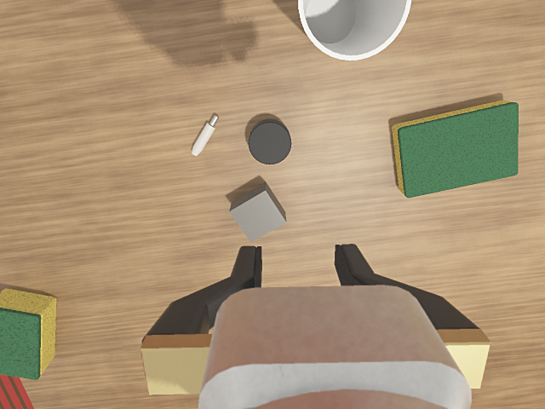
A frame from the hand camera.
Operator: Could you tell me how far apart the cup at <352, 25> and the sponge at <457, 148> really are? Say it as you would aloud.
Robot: Fifteen centimetres
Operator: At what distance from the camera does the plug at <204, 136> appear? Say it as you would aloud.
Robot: Thirty-eight centimetres
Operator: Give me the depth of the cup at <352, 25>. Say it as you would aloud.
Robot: Thirty-five centimetres
